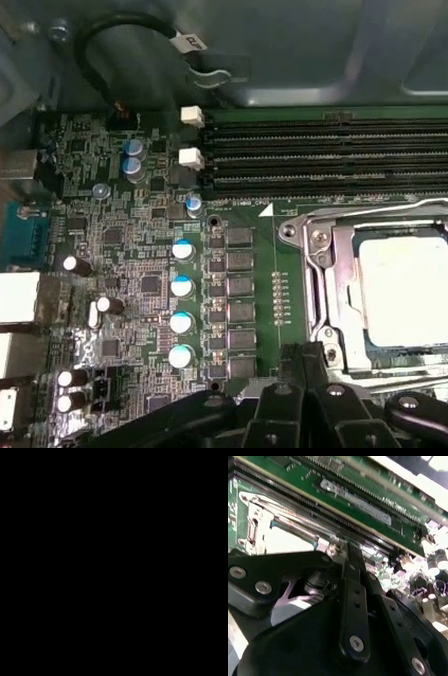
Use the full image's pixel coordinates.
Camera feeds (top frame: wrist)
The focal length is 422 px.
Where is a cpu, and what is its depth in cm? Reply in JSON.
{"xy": [411, 287], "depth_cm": 17.1}
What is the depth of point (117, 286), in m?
0.173
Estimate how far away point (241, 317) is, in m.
0.164
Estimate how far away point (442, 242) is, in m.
0.178
